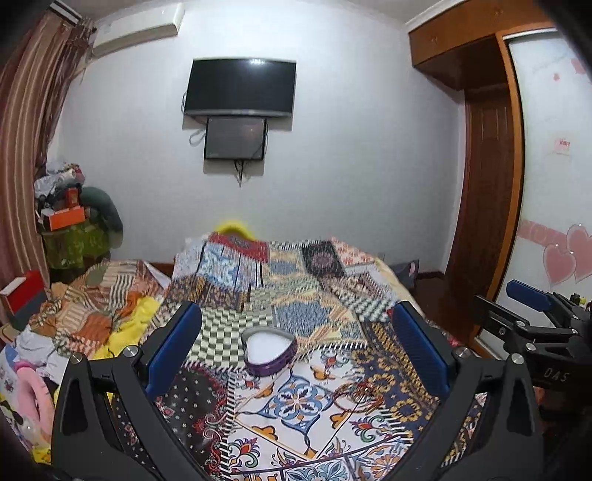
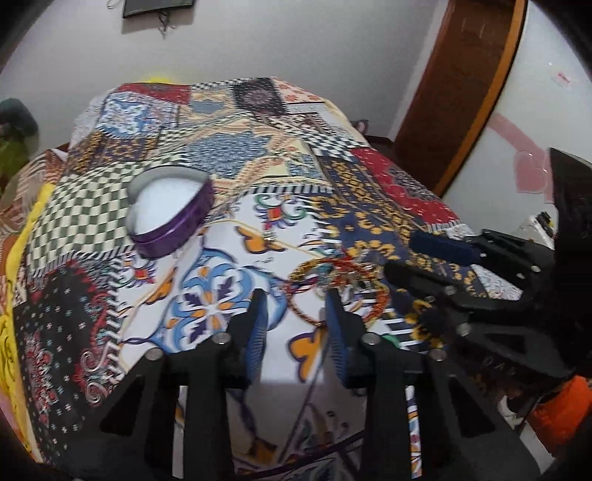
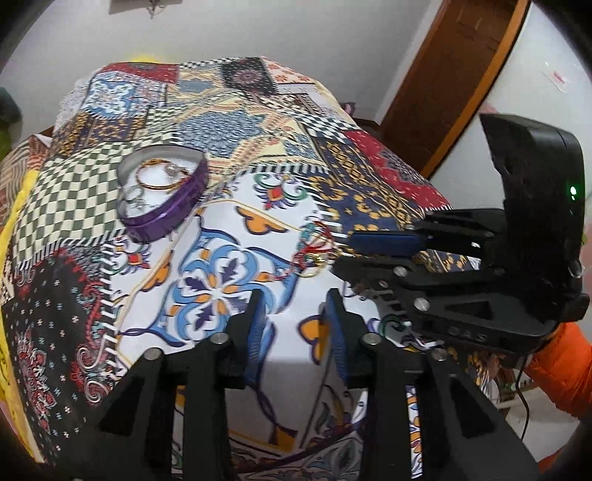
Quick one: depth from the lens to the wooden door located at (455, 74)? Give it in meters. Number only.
1.08

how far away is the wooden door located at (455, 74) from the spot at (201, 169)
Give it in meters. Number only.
2.00

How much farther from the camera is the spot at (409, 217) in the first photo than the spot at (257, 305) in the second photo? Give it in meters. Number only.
1.72

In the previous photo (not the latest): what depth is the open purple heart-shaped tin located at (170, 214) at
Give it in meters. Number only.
0.19

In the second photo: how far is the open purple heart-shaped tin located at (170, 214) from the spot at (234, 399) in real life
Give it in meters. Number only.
0.17

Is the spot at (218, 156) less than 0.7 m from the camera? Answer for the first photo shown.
No

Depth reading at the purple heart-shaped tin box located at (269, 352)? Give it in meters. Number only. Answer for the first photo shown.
0.36

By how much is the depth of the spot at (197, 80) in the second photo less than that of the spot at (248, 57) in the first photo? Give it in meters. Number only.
0.20

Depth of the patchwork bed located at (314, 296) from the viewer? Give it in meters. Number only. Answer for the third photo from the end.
0.56

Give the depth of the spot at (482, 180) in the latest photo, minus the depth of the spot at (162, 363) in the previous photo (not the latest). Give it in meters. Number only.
0.76

